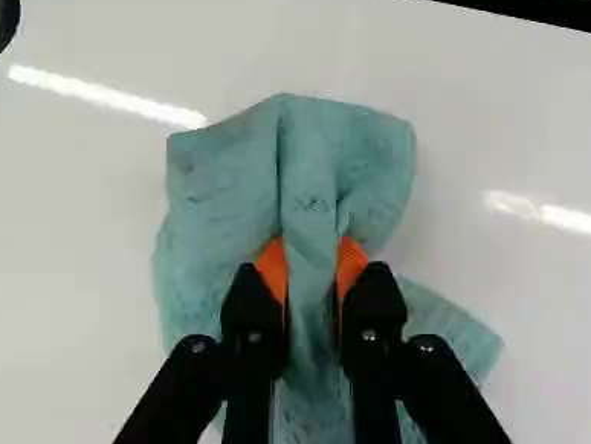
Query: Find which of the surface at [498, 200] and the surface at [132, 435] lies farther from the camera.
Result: The surface at [498, 200].
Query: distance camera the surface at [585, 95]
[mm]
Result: Roughly 225 mm.
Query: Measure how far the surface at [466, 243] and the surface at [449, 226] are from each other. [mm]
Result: Roughly 13 mm.
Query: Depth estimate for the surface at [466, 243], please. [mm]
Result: Roughly 214 mm.
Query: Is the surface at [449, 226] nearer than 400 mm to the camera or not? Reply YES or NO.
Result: YES.
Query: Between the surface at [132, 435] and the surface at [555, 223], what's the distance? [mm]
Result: Roughly 235 mm.
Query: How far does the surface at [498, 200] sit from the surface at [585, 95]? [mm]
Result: Roughly 98 mm.
